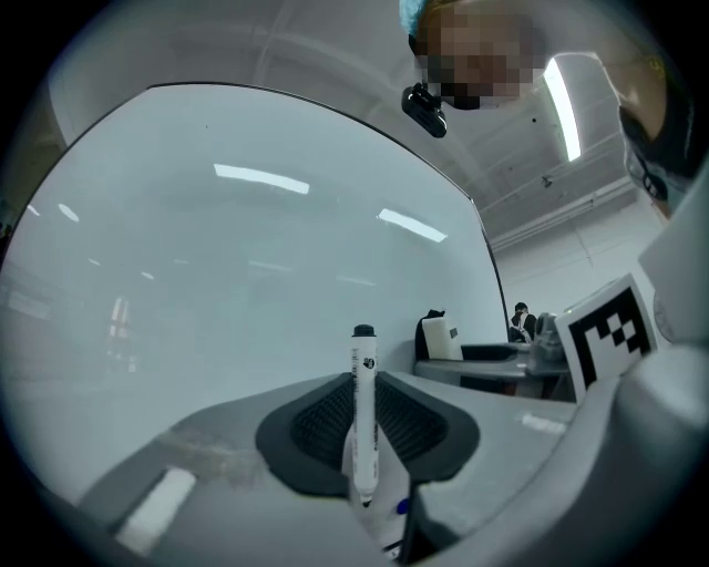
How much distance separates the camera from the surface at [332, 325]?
The surface at [332, 325] sits about 162 mm away.
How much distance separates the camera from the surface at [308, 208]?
The surface at [308, 208] sits about 180 mm away.
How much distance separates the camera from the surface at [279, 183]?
The surface at [279, 183] sits about 170 mm away.
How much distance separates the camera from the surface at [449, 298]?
The surface at [449, 298] sits about 264 mm away.
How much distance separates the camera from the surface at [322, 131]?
The surface at [322, 131] sits about 233 mm away.
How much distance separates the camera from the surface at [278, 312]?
The surface at [278, 312] sits about 140 mm away.
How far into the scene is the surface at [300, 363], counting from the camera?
Maybe 139 mm.
